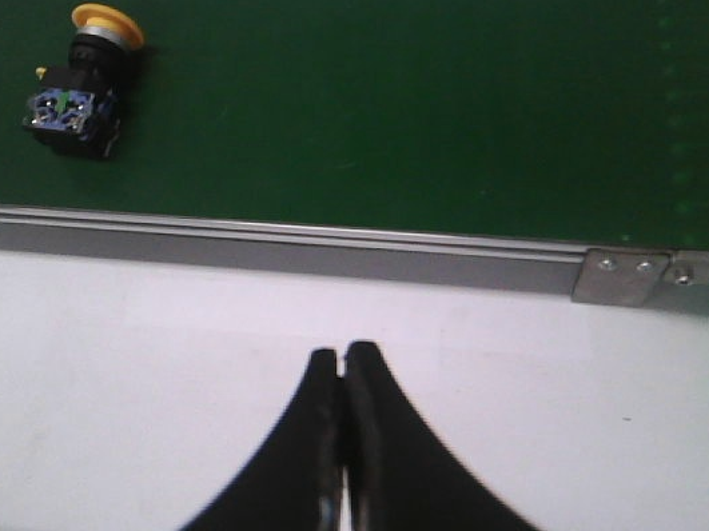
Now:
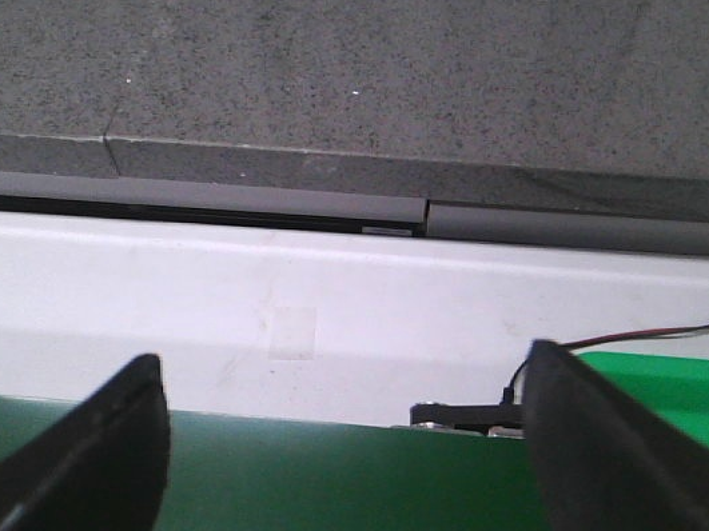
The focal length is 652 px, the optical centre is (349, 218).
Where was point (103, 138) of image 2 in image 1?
out of view
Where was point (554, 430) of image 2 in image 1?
on the gripper
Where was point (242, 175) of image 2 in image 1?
out of view
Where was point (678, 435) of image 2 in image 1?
on the gripper
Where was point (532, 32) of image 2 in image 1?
out of view
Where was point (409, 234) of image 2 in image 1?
out of view
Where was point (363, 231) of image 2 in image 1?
out of view
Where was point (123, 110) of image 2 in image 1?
out of view
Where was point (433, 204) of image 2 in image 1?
out of view
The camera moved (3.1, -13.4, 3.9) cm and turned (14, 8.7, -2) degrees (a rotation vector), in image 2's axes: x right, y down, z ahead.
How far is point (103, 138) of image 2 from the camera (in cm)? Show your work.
Match in image 1: out of view, so can't triangulate
Depth by eye ≈ 42.8 cm
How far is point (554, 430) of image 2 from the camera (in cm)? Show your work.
Match in image 1: it moves with the camera, so can't triangulate
Depth by eye ≈ 10.1 cm
